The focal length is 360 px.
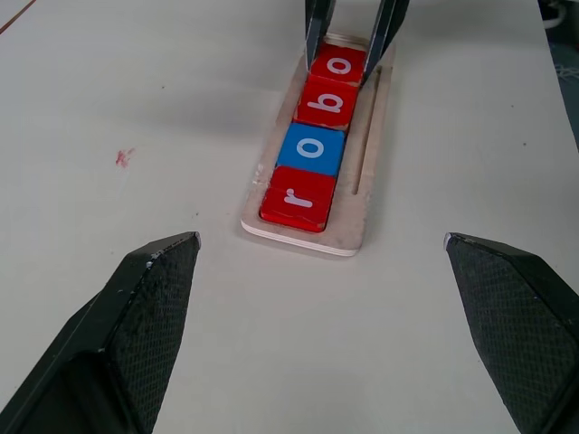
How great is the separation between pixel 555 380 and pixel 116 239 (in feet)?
0.534

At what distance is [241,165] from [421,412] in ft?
0.448

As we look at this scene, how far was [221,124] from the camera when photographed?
201 mm

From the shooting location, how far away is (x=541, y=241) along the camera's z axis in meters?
0.172

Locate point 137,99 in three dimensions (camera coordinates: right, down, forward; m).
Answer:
(-0.090, -0.069, 0.208)

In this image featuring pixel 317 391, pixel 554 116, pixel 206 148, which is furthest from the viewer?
pixel 554 116

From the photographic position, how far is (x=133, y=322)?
2.50 inches

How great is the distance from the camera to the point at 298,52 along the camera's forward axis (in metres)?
0.236

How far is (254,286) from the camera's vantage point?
0.156 m

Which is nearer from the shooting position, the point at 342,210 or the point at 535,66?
the point at 342,210

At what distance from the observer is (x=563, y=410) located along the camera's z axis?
6.3 cm

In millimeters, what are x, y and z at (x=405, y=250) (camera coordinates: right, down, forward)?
(54, 15, 168)

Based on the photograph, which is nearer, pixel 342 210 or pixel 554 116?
pixel 342 210

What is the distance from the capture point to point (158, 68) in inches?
8.76

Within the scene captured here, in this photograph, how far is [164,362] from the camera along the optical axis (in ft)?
0.247

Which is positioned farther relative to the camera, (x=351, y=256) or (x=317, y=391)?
(x=351, y=256)

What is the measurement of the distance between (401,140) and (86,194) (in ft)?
0.554

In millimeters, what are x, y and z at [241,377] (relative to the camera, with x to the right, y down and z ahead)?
(-19, 61, 136)

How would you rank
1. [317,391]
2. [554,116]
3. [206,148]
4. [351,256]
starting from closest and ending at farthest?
[317,391] < [351,256] < [206,148] < [554,116]

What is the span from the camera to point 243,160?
189mm

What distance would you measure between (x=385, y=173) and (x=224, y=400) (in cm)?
13.3

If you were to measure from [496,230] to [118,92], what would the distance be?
0.221 m

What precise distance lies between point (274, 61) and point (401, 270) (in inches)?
6.12
